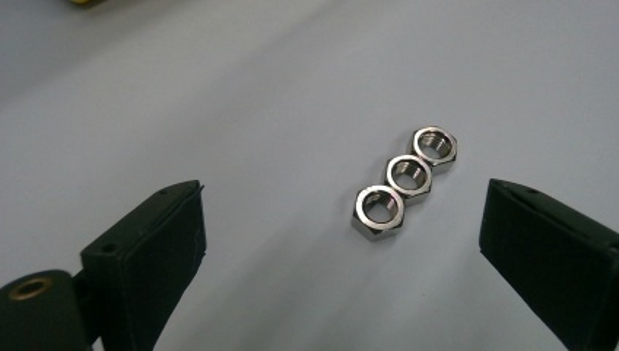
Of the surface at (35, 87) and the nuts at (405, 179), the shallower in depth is the nuts at (405, 179).
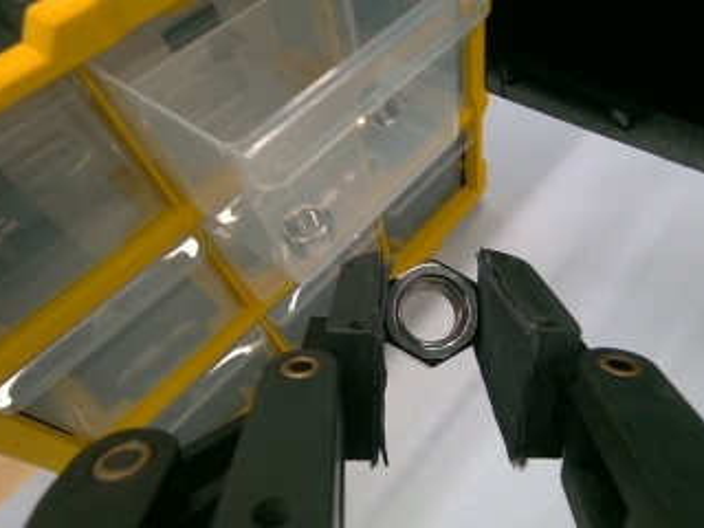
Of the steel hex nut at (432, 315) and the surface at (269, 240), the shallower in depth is the surface at (269, 240).
